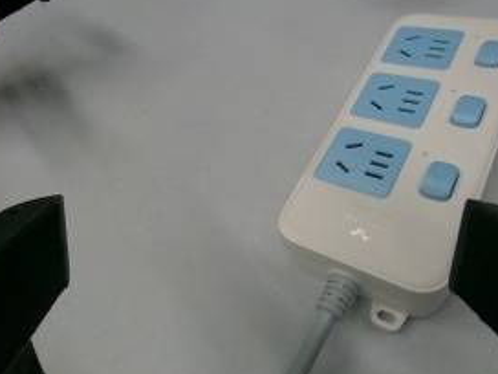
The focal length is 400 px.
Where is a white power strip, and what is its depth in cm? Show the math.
Position in the image: (401, 162)
Edge pixels: (329, 132), (483, 185)
Apparent span = sqrt((483 - 329)**2 + (185 - 132)**2) = 163 px
Physical span ~ 6.8 cm
Distance = focal length * physical span / apparent span = 400 * 6.8 / 163 = 16.7 cm
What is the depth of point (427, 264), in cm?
14.5
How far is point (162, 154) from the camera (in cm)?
26.8
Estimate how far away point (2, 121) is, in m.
0.36
